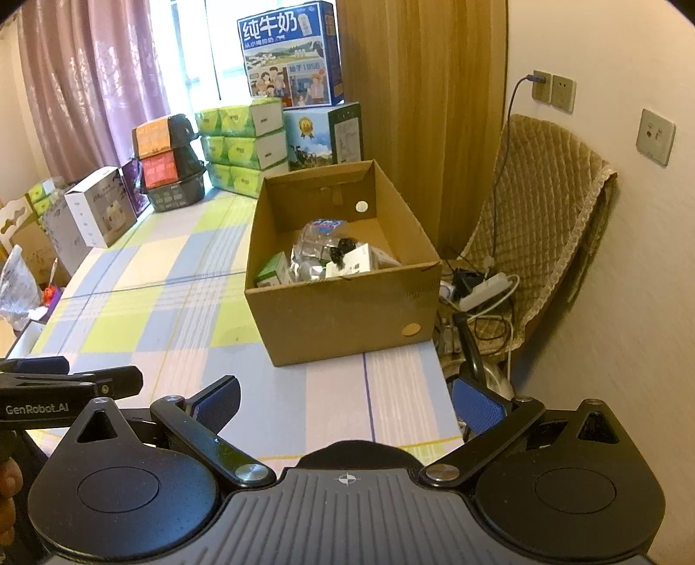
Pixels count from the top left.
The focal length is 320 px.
I'm wondering how far the spot at (x=100, y=142) is from the spot at (x=522, y=294). Answer in metres. Answer in JSON.
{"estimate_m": 2.109}
Tell me if the spot at (x=100, y=142) is beyond 0.6 meters from the camera. Answer in JSON.
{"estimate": true}
Which is nearest the camera out of the spot at (x=315, y=487) and the spot at (x=522, y=294)? Answer in JSON.
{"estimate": "spot at (x=315, y=487)"}
depth of the spot at (x=184, y=232)
Answer in metres. Answer in JSON.
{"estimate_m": 0.706}
What's the depth of the spot at (x=547, y=218) in this frame, in metres? Answer in JSON.
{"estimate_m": 0.654}
